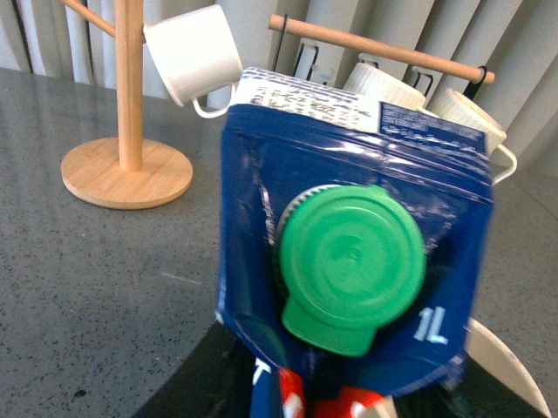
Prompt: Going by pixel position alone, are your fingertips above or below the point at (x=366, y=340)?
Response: The fingertips appear above the point at (x=366, y=340) in the picture.

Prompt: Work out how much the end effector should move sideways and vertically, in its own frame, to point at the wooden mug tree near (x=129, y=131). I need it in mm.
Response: The sideways and vertical offset from the gripper's axis to the wooden mug tree near (x=129, y=131) is 153 millimeters left and 28 millimeters down.

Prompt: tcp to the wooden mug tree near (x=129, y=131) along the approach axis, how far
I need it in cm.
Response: The wooden mug tree near (x=129, y=131) is 25.3 centimeters ahead.

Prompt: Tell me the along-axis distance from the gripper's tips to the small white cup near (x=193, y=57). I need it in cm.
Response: It's 23.4 centimeters.

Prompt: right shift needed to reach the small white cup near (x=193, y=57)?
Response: no

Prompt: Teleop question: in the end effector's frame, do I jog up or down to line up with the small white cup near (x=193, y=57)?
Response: In the end effector's frame, the vertical direction toward the small white cup near (x=193, y=57) is up.

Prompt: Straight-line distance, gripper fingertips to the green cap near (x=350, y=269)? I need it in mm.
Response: I estimate 34 millimeters.

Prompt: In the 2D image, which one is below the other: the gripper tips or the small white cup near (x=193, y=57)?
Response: In the 2D image, the gripper tips are below the small white cup near (x=193, y=57).

